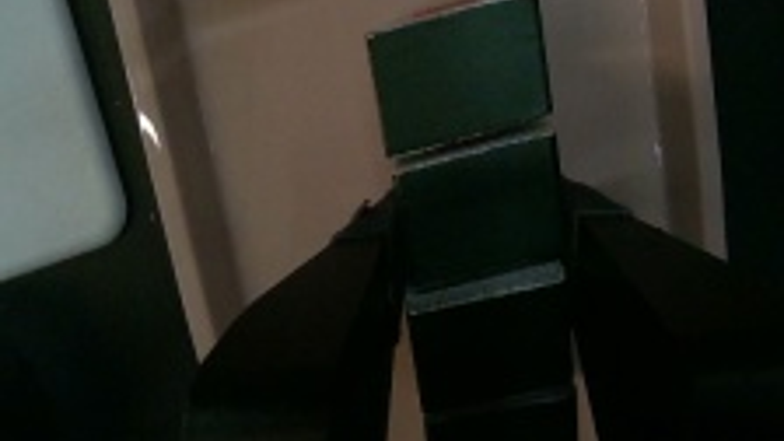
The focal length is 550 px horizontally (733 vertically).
Input: Length of the object at <474, 85> (longest side)? (Unit: mm)
Output: The longest side of the object at <474, 85> is approximately 35 mm.
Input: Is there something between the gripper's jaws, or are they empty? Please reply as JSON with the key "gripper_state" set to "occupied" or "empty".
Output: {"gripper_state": "occupied"}
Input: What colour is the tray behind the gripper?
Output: It looks pinkish-beige in the dim light.
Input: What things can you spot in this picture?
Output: I can see a row of dark blocky pieces between two black gripper jaws, a shallow tray behind them, and a pale object with a rounded corner at the left.
